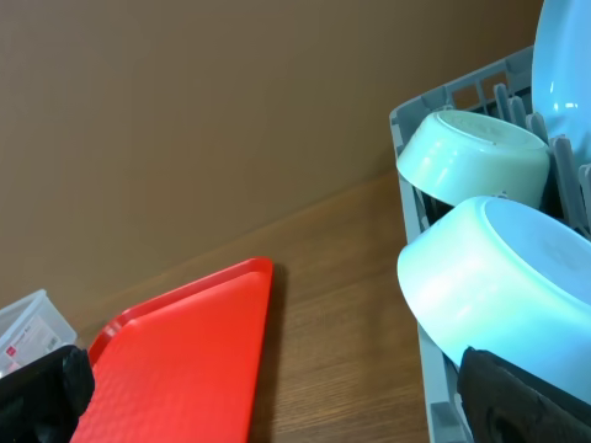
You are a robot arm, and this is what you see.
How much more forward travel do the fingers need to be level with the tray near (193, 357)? 270mm
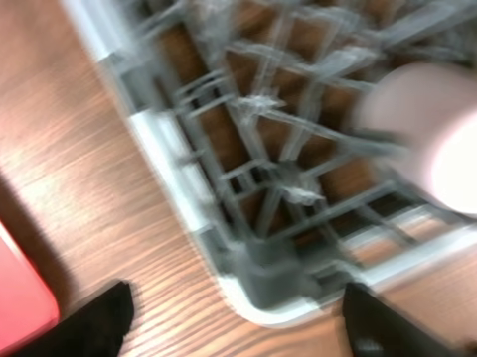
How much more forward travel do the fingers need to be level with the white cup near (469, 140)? 64mm
